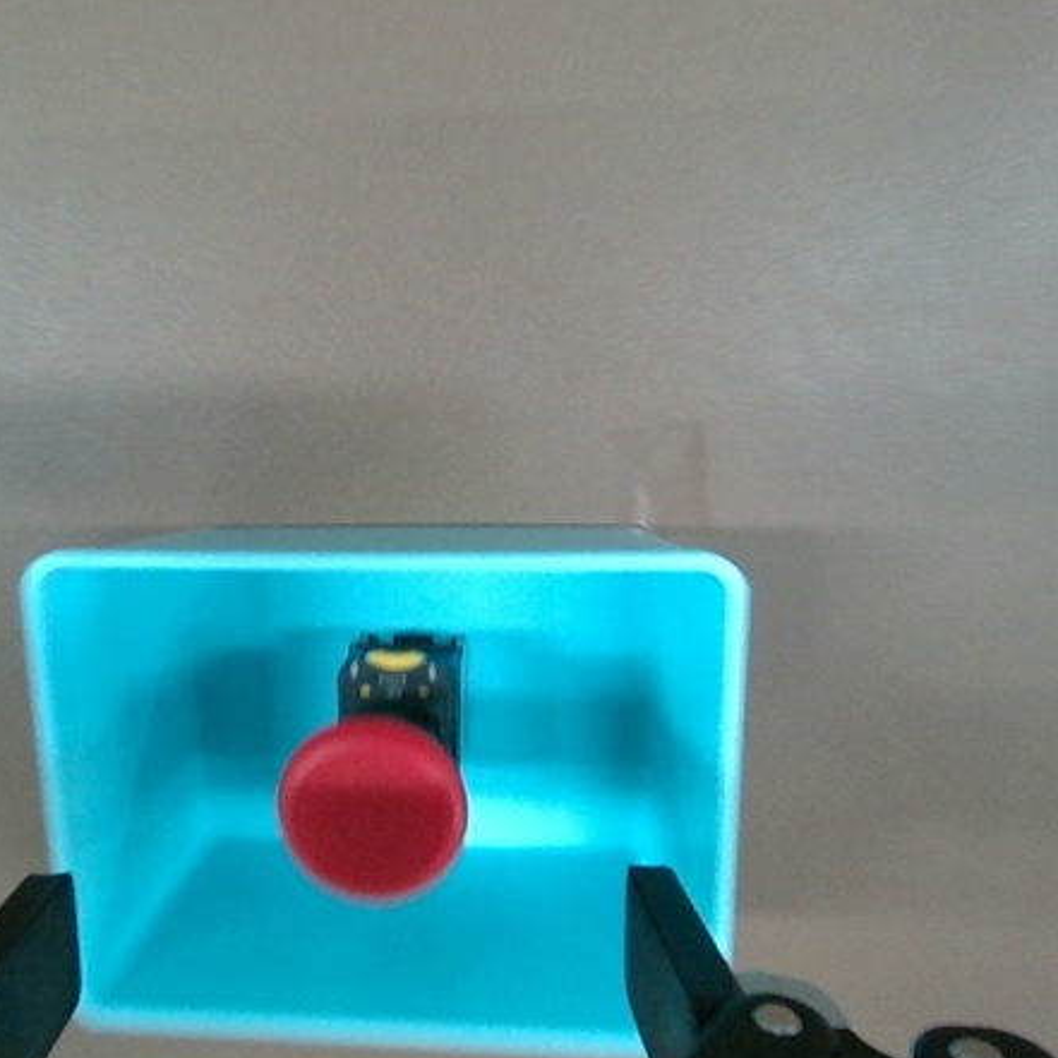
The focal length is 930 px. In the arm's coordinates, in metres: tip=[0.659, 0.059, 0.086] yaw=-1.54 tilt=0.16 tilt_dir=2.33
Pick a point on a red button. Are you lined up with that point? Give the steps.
Red button: pixel (373, 807)
Spot straight below the gripper: (373, 839)
Error right in the image ~ 0.000 m
Error up in the image ~ 0.007 m
Image right, in the arm's axes = (cos(yaw), sin(yaw)) = (cos(-1.54), sin(-1.54)) = (0.031, -1.000)
Image up, in the arm's axes = (-sin(yaw), cos(yaw)) = (1.000, 0.031)
Move = error right * image right + error up * image up = 0.000 * (0.031, -1.000) + 0.007 * (1.000, 0.031) = (0.007, 0.000) m
New position = tip + move = (0.659, 0.059) + (0.007, 0.000) = (0.666, 0.059) m
Length of the move = sqrt(0.007**2 + 0.000**2) = 0.007 m
Lined up (within 0.02 m)? 0.007 < 0.02, so yes
